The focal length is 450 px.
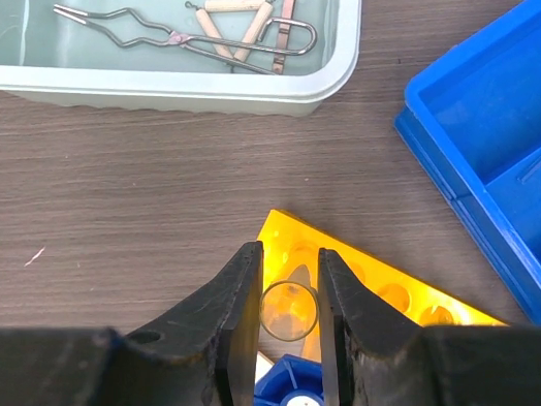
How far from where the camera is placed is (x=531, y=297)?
1.054 ft

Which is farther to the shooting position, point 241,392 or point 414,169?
point 414,169

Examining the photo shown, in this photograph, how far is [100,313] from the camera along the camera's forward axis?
0.407m

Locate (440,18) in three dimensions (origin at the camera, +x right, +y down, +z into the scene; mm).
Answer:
(152, -165, 389)

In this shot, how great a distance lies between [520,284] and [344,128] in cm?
19.2

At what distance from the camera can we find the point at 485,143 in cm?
37.4

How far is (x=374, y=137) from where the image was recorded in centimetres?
38.8

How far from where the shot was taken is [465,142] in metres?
0.376

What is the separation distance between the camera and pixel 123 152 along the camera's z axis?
41.4 cm

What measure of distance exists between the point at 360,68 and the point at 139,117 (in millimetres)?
204

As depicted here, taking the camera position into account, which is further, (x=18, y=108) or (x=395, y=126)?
(x=18, y=108)

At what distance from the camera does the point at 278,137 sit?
0.398 meters

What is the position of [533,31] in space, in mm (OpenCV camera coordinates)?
(224, -146, 365)

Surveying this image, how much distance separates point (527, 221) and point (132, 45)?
1.247ft

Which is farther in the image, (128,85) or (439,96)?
(439,96)

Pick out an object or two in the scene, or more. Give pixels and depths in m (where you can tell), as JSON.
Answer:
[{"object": "clear glass tube", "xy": [289, 310]}, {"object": "yellow rack", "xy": [394, 292]}, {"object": "blue tray", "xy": [498, 91], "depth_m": 0.374}, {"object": "teal bin", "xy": [116, 81], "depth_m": 0.263}, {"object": "small white triangle", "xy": [234, 24], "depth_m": 0.406}]

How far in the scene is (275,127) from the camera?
399 millimetres

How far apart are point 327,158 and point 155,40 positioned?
189mm
